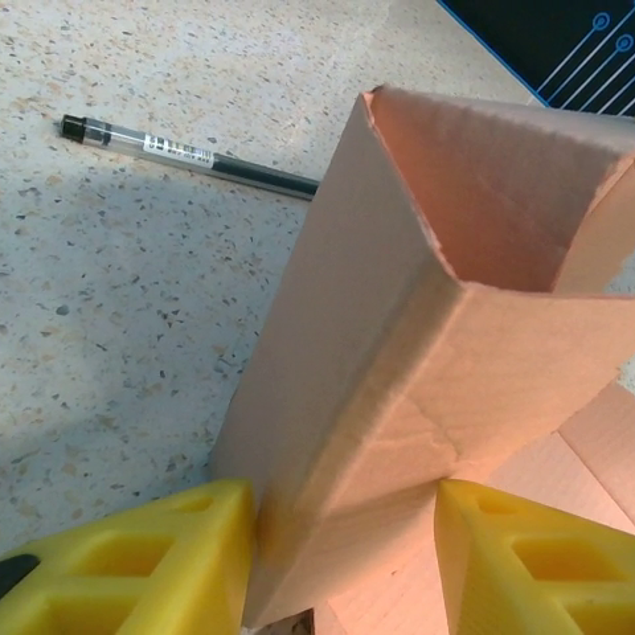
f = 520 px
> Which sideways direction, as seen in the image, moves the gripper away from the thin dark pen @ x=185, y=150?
right
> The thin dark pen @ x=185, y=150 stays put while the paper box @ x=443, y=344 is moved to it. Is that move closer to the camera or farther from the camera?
farther
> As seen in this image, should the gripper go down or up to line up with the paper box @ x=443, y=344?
up
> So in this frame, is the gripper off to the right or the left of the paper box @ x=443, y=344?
left
